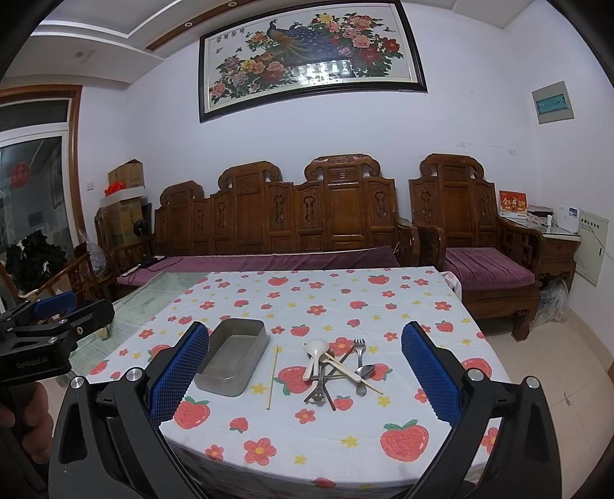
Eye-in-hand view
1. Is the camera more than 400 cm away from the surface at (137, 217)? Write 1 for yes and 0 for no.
0
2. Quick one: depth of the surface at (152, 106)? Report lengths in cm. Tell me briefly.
Close to 166 cm.
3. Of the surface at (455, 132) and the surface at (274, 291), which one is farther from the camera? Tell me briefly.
The surface at (455, 132), I'd say.
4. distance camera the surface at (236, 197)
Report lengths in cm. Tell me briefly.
174 cm, roughly.
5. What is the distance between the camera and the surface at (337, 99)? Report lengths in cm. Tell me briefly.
140 cm.
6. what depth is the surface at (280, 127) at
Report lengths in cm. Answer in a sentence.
I'd estimate 155 cm.
